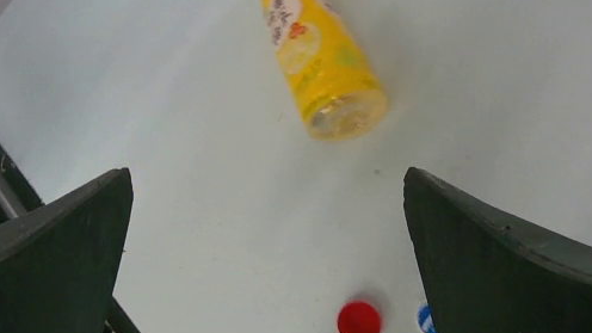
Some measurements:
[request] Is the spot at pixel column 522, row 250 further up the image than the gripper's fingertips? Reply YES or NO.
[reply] NO
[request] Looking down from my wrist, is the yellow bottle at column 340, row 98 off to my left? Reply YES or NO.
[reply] NO
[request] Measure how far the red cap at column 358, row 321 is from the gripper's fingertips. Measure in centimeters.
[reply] 24.7 cm
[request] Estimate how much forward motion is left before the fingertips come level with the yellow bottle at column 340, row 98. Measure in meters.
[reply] 0.152 m
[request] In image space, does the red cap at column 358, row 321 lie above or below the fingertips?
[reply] below
